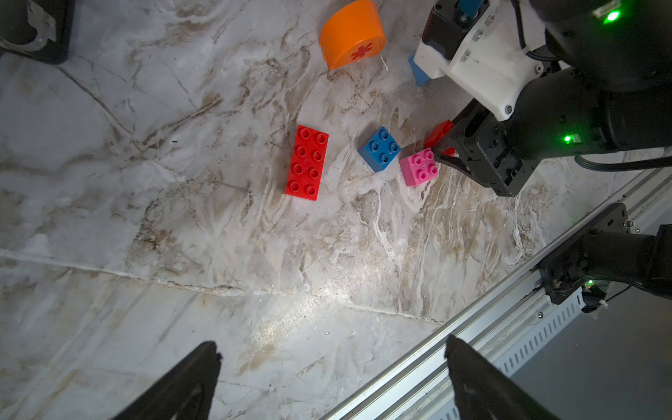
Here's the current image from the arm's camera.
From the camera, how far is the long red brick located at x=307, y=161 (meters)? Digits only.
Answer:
0.229
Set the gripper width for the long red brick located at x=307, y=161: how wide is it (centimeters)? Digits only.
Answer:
3.1
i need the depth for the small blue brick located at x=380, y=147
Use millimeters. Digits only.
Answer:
250
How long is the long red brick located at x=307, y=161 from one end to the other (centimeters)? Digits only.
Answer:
6.4
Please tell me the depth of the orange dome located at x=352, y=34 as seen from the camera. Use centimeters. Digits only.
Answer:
22.1
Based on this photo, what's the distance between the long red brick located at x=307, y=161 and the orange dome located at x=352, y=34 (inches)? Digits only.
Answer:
4.7
